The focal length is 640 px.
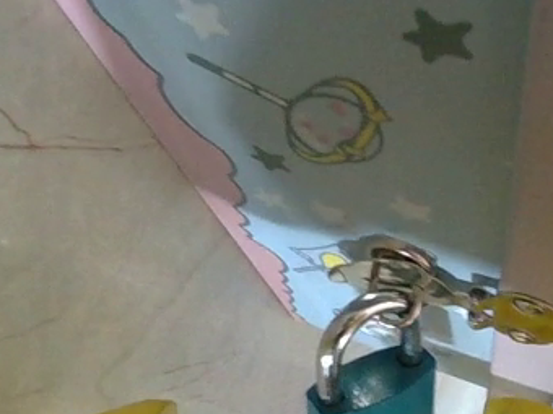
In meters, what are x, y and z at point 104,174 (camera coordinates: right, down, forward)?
(-0.027, -0.005, 0.102)

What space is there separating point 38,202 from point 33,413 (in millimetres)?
35

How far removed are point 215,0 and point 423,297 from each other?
68 mm

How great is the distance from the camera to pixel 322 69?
71 millimetres

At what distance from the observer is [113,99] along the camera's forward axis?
0.099 m

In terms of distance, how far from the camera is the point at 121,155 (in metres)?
0.104

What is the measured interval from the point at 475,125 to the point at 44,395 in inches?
3.09

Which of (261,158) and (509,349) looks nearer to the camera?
(261,158)

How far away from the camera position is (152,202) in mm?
115

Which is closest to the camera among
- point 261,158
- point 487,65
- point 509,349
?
point 487,65

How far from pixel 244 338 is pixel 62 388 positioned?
0.212 ft

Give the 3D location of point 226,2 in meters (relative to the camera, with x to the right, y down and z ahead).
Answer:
(-0.005, -0.022, 0.068)

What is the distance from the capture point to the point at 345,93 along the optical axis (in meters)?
0.073

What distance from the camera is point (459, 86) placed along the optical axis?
6.3 centimetres

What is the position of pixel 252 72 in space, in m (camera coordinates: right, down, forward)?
(-0.003, -0.017, 0.078)

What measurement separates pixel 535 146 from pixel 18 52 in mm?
63

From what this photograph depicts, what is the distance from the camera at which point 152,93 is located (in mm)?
97

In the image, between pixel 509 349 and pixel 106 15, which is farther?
pixel 509 349

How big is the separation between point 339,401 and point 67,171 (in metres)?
0.061

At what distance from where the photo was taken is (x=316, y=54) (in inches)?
2.72

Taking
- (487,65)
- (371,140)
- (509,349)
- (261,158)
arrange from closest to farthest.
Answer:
1. (487,65)
2. (371,140)
3. (261,158)
4. (509,349)

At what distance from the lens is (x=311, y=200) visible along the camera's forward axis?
0.347 ft

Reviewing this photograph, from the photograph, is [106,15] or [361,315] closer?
[106,15]
